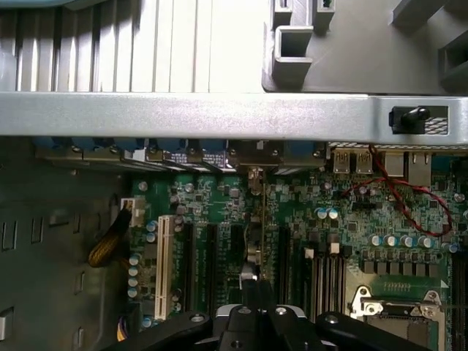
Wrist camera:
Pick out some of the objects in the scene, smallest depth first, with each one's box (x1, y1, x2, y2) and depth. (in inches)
black cable bundle: [88, 208, 132, 268], 7.4 in
green motherboard: [129, 170, 468, 351], 9.1 in

